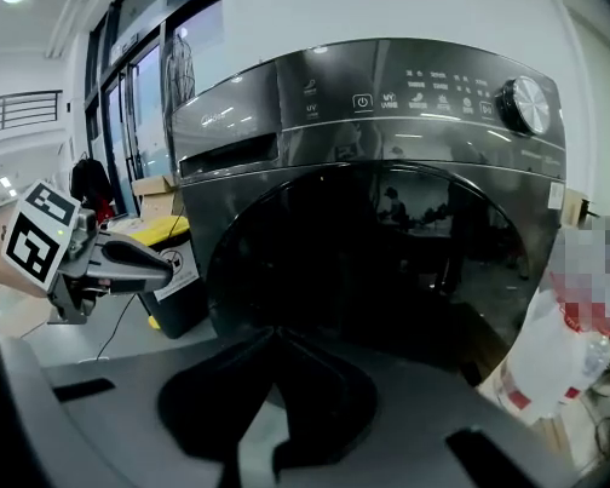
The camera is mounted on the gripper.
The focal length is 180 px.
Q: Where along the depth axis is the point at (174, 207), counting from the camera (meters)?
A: About 1.054 meters.
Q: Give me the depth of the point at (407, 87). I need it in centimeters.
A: Depth: 13.5 centimeters.
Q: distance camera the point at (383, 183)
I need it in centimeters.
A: Around 18.2 centimeters.
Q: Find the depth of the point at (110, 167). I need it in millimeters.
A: Roughly 1679 millimeters.
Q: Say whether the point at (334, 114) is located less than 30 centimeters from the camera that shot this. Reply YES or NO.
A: YES.
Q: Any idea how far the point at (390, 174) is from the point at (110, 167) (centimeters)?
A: They're about 348.1 centimeters apart.
